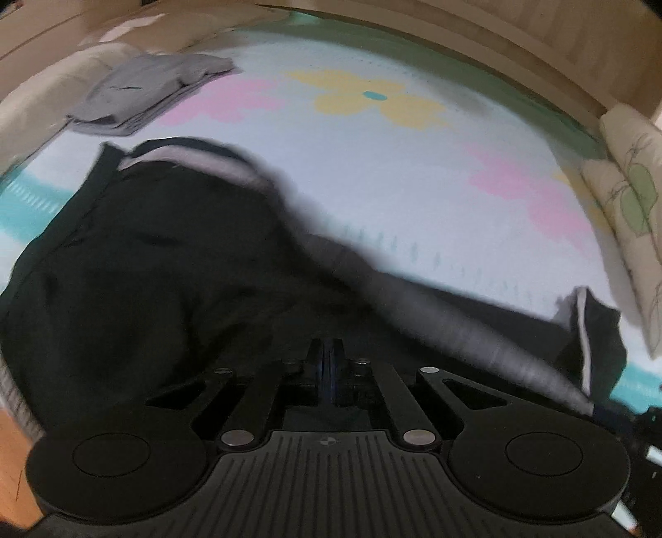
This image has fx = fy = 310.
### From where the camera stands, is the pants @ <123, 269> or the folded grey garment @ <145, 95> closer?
the pants

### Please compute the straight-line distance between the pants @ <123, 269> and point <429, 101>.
~24.2in

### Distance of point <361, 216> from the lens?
~12.5in

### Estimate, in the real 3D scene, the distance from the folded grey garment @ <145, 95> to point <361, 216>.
~15.3in

